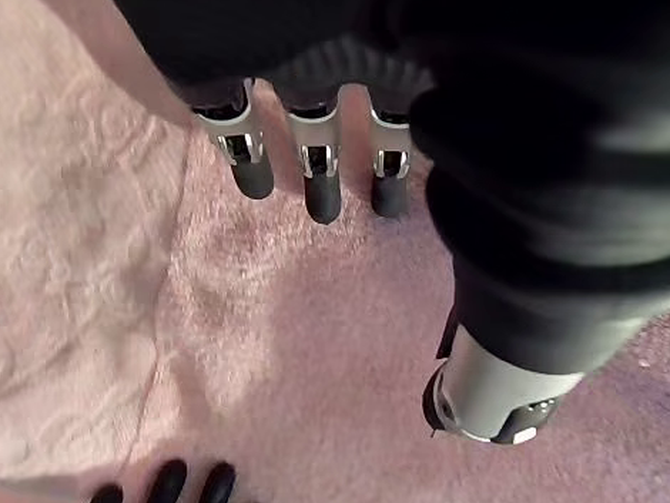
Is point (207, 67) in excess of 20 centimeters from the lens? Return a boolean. false
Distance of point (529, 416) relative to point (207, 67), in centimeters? 10.2
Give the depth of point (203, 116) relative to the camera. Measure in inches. 5.2
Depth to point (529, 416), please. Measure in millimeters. 88
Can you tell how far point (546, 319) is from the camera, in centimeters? 6.8
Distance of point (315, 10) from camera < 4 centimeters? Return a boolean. false
